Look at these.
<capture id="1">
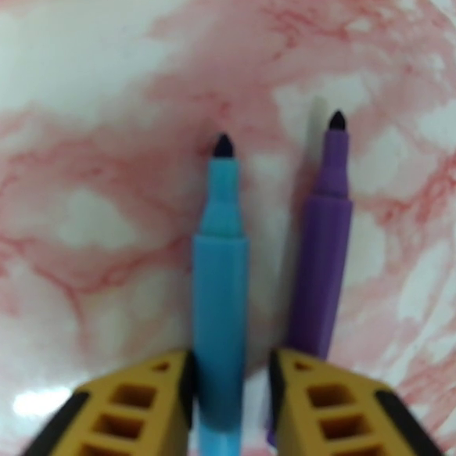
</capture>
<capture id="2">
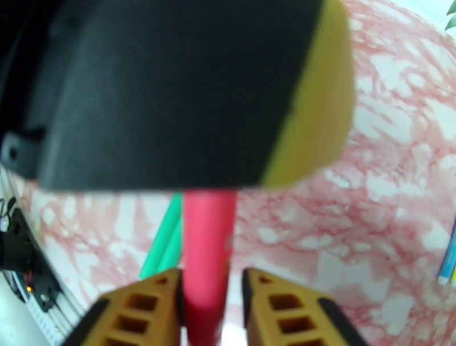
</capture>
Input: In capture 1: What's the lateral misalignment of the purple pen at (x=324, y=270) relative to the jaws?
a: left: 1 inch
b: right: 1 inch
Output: b
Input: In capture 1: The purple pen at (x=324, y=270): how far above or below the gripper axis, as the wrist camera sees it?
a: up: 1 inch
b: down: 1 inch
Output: a
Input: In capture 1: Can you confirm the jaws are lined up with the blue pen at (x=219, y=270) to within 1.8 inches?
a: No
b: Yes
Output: b
